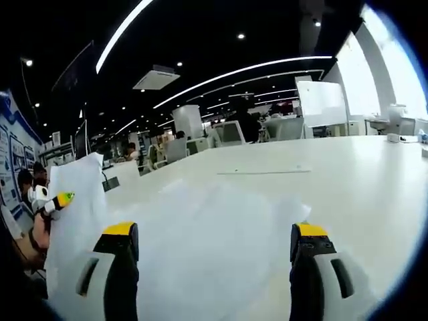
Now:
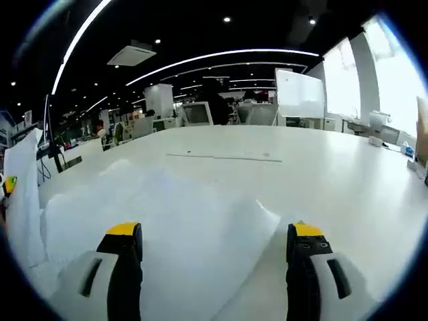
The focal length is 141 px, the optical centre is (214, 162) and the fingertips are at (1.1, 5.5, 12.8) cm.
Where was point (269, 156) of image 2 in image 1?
[301, 167]
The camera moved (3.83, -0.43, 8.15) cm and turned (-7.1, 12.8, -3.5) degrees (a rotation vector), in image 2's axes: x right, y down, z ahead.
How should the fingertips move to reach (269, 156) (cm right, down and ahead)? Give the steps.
Match in image 1: (301, 167)
Lens distortion: too large to triangulate
Estimated depth ~ 30.9 cm
Right of the camera ~ 12.9 cm
Down from the camera ~ -1.4 cm
From the fingertips = (right, down, depth) - fingertips = (12.9, -1.4, 30.9) - (1.1, 5.5, 12.8) = (11.8, -6.9, 18.1) cm
Between the fingers? no
